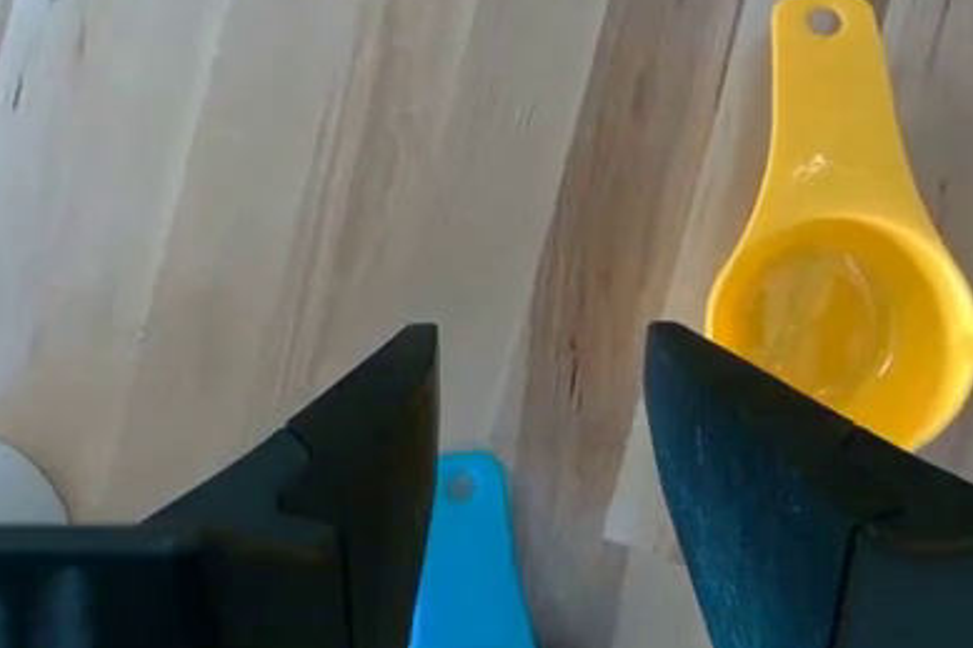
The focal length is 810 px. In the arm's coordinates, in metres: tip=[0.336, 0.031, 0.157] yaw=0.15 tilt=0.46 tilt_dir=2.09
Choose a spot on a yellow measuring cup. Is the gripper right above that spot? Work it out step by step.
Yellow measuring cup: at (841, 303)
Where the gripper would land: (598, 317)
Gap right in the picture ≈ 0.078 m
Gap up in the picture ≈ 0.004 m
Picture right, in the arm's axes = (cos(yaw), sin(yaw)) = (cos(0.15), sin(0.15)) = (0.989, 0.149)
Picture up, in the arm's axes = (-sin(yaw), cos(yaw)) = (-0.149, 0.989)
Move = gap right × picture right + gap up × picture up = 0.078 × (0.989, 0.149) + 0.004 × (-0.149, 0.989) = (0.077, 0.016) m
Goal = tip + move = (0.336, 0.031) + (0.077, 0.016) = (0.413, 0.047) m
Length of the move = √(0.077² + 0.016²) = 0.079 m
Lined up (within 0.02 m)? 0.079 ≥ 0.02, so no
